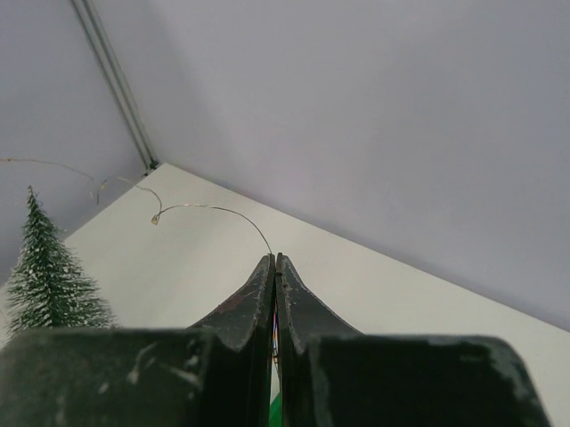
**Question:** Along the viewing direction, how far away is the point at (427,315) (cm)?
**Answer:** About 58 cm

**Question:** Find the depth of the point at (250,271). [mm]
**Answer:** About 667 mm

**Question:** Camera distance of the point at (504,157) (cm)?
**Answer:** About 44 cm

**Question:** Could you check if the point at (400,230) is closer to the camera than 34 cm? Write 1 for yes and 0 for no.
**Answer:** 0

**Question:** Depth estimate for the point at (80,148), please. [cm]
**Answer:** About 78 cm

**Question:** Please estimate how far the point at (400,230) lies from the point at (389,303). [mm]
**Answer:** About 130 mm

